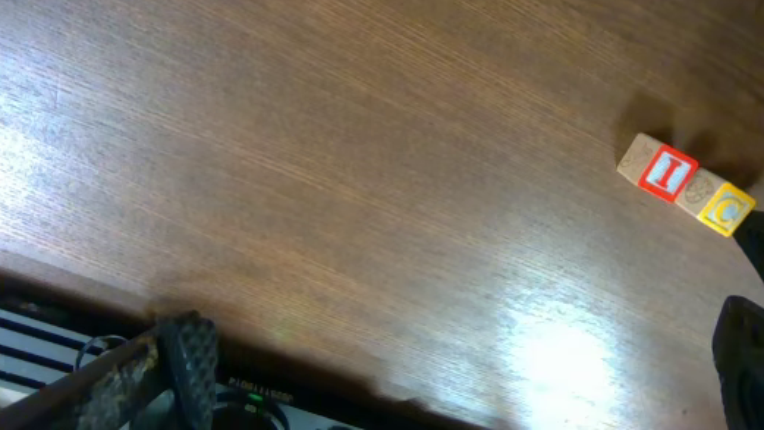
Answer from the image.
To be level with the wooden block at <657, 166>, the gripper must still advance 19.3 centimeters.
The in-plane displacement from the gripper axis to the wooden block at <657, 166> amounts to 12.8 centimeters right and 5.6 centimeters down.
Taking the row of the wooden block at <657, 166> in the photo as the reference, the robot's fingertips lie below it.
